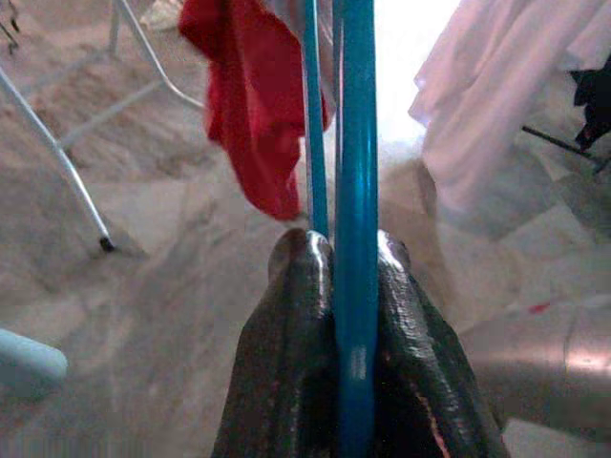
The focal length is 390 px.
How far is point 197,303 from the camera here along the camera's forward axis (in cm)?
80.9

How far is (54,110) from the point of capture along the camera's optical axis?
1064mm

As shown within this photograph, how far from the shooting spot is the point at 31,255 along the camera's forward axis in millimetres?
828

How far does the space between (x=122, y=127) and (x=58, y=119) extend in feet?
0.55

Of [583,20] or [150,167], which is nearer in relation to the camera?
[583,20]

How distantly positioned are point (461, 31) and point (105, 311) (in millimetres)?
959

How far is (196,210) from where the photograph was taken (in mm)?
937

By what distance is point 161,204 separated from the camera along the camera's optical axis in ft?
3.06

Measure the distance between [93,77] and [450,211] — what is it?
1.12 metres

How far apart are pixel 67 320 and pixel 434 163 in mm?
926

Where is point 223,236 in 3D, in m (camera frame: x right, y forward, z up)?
(-0.194, 0.906, -0.019)

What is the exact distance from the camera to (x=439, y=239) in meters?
0.99

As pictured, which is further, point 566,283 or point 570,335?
point 566,283

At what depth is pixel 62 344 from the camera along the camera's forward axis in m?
0.73

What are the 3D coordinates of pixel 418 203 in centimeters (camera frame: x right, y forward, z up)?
(30.3, 105.3, 6.6)

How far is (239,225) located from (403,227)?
41.4cm

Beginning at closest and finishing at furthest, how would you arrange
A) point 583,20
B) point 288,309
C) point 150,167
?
point 288,309
point 583,20
point 150,167

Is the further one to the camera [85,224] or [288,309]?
[85,224]

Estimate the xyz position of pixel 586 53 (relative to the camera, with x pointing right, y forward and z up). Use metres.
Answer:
(0.452, 0.623, 0.282)

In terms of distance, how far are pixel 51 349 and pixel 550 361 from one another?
754mm

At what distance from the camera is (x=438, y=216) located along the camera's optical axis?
1035mm

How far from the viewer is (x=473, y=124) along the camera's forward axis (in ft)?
2.92

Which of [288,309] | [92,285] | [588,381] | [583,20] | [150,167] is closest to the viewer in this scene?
[288,309]
